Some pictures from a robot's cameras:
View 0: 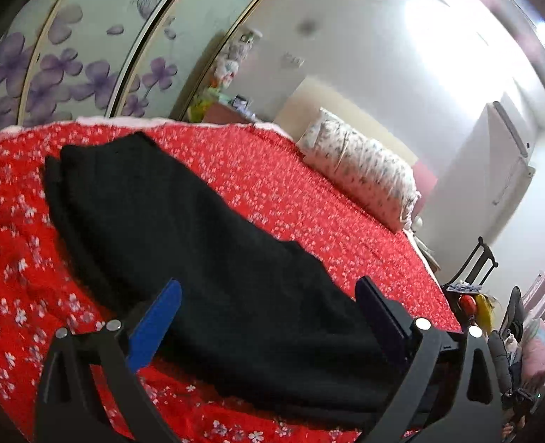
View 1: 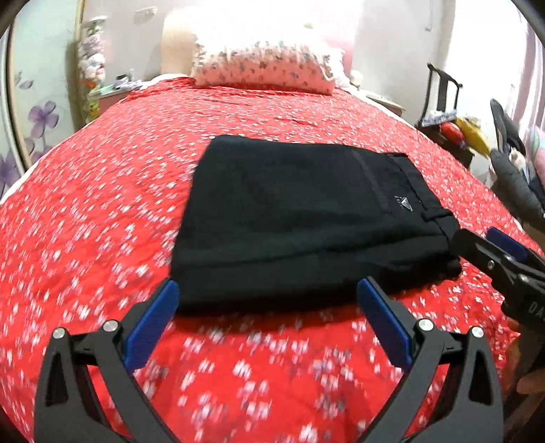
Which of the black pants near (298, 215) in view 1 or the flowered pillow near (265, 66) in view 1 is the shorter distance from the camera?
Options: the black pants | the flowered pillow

the black pants

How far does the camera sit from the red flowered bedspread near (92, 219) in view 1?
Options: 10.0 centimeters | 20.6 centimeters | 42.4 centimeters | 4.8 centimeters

20.6 centimeters

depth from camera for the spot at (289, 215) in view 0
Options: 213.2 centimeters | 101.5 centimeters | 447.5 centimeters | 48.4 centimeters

48.4 centimeters

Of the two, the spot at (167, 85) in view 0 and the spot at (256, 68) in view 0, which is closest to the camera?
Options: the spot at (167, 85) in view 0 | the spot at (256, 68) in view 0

the spot at (167, 85) in view 0

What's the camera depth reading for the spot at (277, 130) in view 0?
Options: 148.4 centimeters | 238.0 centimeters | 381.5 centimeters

148.4 centimeters

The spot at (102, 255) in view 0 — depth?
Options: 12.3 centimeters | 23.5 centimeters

12.3 centimeters

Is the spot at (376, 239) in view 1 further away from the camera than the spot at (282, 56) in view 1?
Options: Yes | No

No

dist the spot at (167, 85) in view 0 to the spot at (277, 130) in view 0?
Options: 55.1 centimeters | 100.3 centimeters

100.3 centimeters

